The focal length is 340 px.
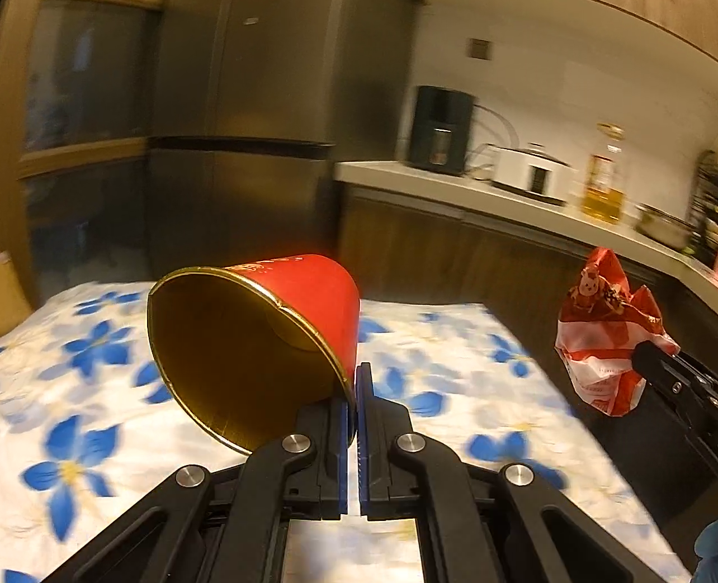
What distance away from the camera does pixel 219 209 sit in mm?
925

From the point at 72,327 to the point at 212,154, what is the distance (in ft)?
2.320

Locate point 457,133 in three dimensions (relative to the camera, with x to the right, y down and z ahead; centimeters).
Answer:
(32.7, -52.4, 103.0)

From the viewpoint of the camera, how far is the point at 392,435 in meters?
0.085

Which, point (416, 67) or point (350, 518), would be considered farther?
point (416, 67)

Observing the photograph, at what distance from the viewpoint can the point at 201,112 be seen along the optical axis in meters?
0.835

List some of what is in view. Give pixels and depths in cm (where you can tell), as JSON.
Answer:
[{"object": "steel fridge", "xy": [254, 93], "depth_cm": 75.7}, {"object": "flowered tablecloth", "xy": [74, 456]}, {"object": "red paper cup", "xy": [254, 340], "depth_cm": 15.6}]

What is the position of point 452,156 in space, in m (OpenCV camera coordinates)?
(0.306, -0.440, 1.042)

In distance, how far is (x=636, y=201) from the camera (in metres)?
1.025

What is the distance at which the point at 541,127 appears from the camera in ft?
3.573

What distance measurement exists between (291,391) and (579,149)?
140.7 cm

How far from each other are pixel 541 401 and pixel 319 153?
71.1 cm

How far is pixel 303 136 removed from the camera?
0.760 metres

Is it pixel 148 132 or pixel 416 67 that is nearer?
pixel 148 132

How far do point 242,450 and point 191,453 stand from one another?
0.470ft

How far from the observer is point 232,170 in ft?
2.835

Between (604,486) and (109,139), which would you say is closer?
(604,486)

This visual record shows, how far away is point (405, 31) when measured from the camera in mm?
1016
